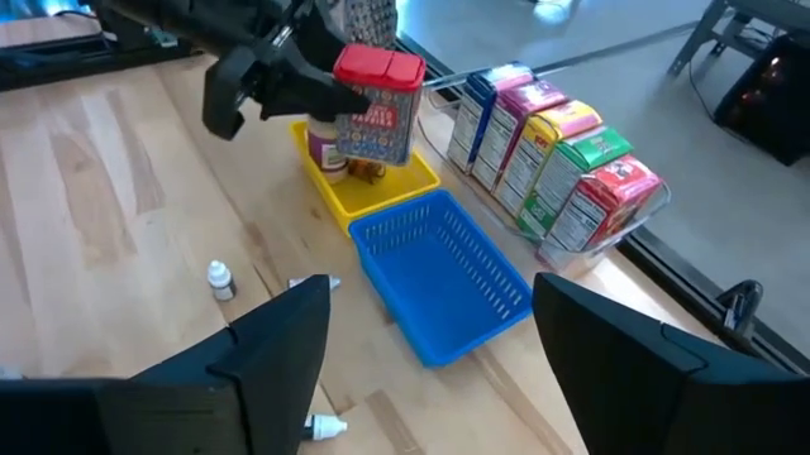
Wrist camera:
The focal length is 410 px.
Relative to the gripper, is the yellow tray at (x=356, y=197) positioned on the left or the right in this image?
left
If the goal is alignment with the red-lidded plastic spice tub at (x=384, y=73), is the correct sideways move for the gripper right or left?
left
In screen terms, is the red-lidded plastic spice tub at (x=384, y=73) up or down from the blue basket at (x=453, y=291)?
up
